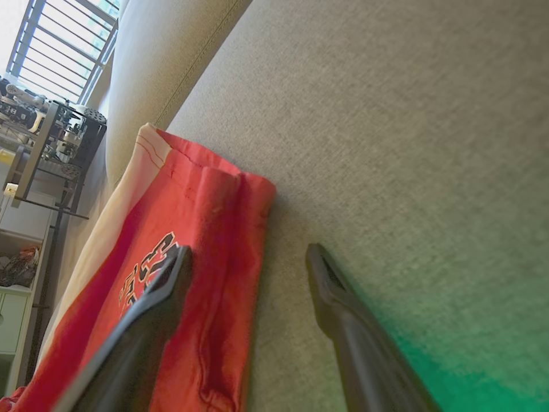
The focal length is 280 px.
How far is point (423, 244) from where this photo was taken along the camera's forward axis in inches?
3.43

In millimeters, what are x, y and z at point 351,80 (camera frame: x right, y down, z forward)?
(32, -53, 123)

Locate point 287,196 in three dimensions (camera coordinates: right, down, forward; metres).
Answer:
(0.006, -0.004, 0.126)

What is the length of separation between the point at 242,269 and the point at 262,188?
0.113ft

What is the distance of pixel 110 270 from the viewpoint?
0.552 ft

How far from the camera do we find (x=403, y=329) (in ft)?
0.273

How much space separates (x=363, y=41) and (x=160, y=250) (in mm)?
136

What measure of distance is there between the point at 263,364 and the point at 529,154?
0.335ft

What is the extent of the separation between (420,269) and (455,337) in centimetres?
1.9

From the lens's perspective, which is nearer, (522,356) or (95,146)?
(522,356)

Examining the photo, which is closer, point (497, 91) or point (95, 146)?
point (497, 91)

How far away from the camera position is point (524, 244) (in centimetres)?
7.2

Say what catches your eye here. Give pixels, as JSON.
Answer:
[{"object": "shorts", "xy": [198, 229]}]

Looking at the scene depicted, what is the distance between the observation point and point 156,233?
152 millimetres

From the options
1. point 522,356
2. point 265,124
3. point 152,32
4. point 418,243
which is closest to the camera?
point 522,356

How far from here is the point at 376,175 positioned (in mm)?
102

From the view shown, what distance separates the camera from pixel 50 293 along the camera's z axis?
79.19 inches

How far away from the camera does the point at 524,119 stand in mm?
79
